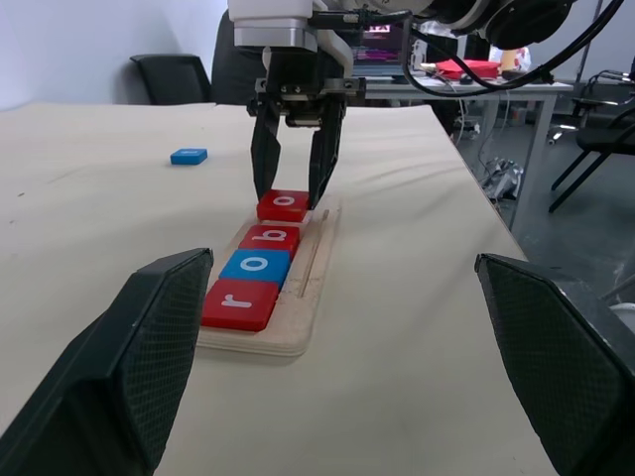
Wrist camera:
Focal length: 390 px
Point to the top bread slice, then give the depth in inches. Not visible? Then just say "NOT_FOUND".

NOT_FOUND

Compute the depth of the point at [475, 394] in camera coordinates. Use inches.

5.2 inches.

Tell me the distance from the camera to the pale wooden tray located at [299, 308]. Use inches. Not visible? Then just say "NOT_FOUND".

6.9 inches.

From this vantage point, how far off is the point at [346, 232]? Use inches.

10.0 inches.

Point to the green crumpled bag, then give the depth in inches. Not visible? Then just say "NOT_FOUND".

NOT_FOUND

